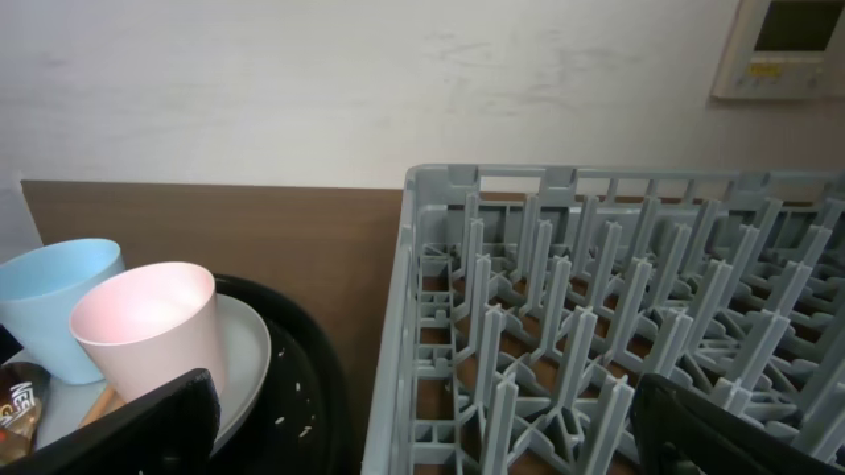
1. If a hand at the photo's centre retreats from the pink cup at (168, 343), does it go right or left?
right
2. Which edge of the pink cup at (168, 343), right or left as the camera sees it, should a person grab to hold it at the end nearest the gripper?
right
